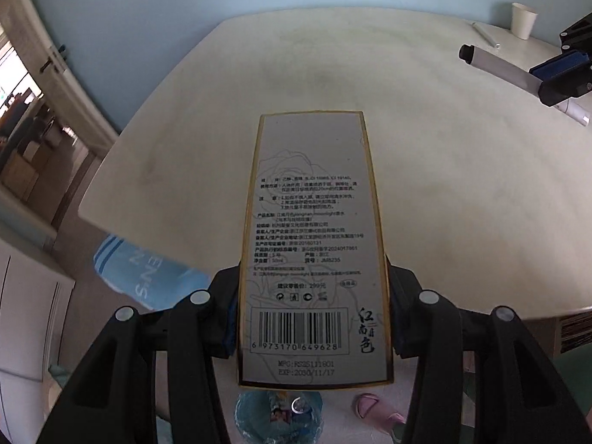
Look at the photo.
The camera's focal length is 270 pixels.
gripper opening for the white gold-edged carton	48mm
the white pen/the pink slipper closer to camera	the white pen
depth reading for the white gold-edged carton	91mm
